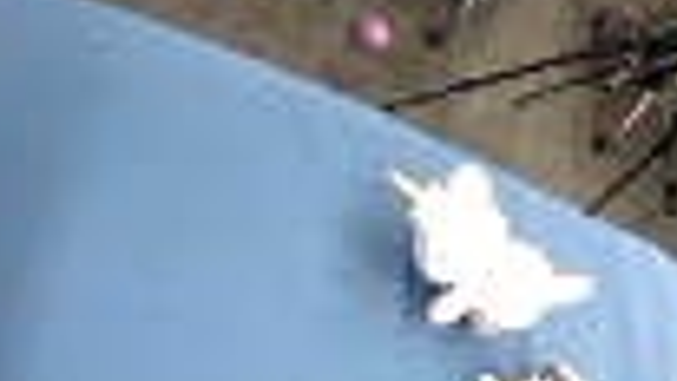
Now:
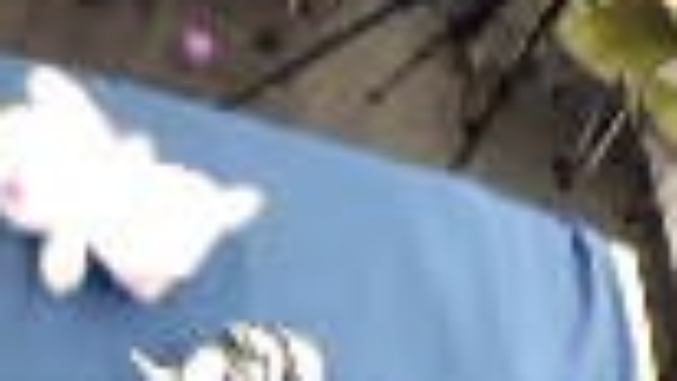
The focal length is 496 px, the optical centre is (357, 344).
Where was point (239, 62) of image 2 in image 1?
[407, 52]
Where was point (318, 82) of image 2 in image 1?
[489, 91]
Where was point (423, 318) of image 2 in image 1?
[618, 365]
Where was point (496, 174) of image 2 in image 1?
[617, 191]
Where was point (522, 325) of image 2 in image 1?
[672, 374]
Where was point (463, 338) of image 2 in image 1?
out of view
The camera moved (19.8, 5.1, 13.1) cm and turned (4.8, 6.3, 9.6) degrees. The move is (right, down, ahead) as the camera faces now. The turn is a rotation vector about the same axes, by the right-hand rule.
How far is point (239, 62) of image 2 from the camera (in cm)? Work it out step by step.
Same point in image 1: (407, 52)
Lens distortion: too large to triangulate
Depth ≈ 122.4 cm
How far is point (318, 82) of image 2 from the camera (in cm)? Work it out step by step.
Same point in image 1: (489, 91)
Lens distortion: too large to triangulate
Depth ≈ 137.4 cm
